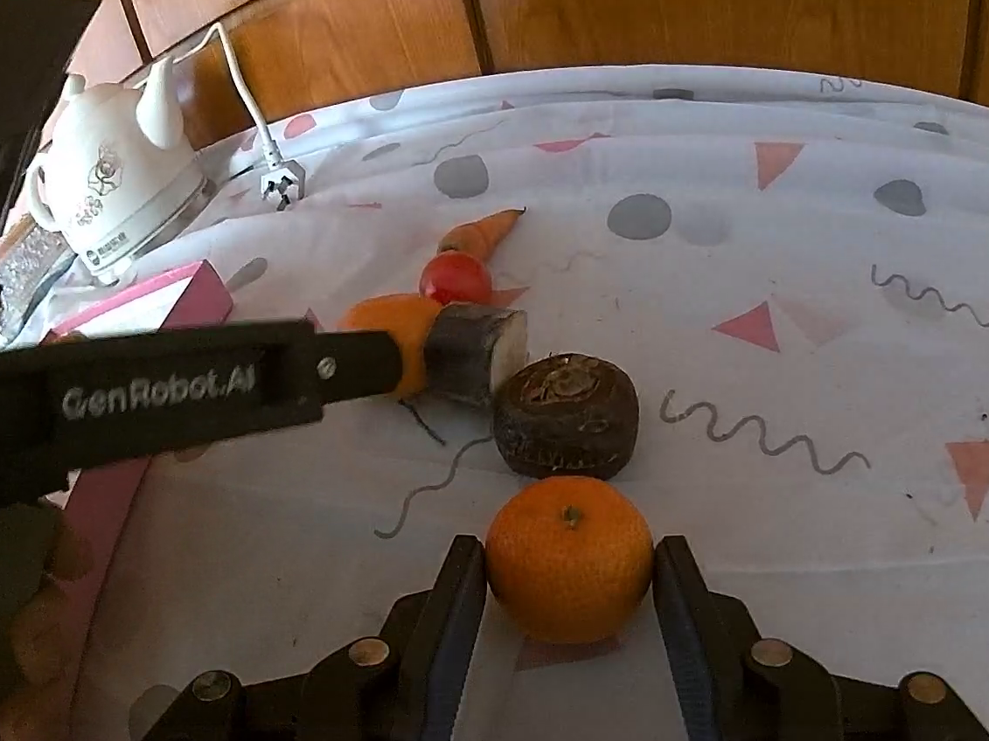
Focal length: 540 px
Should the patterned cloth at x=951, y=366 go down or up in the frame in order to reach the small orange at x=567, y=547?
down
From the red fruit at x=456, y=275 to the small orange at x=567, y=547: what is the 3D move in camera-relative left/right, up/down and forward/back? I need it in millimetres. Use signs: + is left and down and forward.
-42, 79, -90
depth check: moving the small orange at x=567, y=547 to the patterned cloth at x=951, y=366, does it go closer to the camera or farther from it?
farther
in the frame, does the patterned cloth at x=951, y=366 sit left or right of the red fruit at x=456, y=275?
right
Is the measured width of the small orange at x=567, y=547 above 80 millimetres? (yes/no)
No
